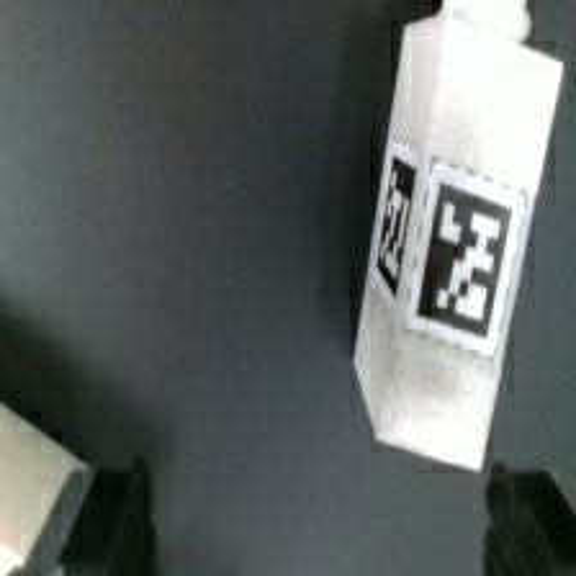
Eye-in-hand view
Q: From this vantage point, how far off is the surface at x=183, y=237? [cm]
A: Around 12.9 centimeters.
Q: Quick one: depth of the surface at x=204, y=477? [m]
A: That's 0.142 meters.
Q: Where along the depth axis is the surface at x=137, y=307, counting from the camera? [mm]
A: The depth is 131 millimeters.
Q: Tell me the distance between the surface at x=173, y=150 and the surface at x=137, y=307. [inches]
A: About 1.2 inches, straight-line.
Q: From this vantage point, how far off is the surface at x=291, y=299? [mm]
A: The surface at x=291, y=299 sits about 135 millimeters away.
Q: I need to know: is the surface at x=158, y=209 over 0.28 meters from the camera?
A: No.
